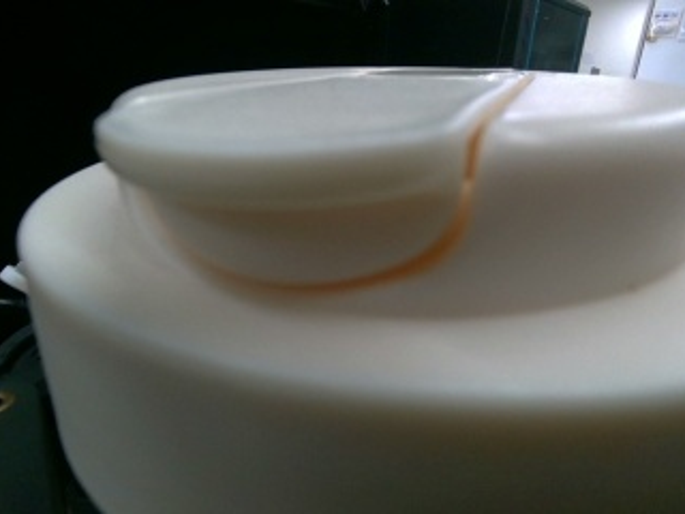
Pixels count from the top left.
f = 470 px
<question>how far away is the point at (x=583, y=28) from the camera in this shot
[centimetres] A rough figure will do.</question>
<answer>Approximately 168 cm.</answer>
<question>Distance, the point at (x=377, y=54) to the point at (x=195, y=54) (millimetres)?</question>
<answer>It's about 596 mm.</answer>
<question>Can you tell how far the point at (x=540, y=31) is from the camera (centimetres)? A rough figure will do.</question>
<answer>The camera is 142 cm from the point at (x=540, y=31).</answer>
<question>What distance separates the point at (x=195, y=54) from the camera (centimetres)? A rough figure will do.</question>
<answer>It's roughly 103 cm from the lens.</answer>
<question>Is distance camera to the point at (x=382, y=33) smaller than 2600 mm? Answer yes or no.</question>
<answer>Yes</answer>
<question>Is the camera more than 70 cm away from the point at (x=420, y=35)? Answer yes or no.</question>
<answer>Yes</answer>
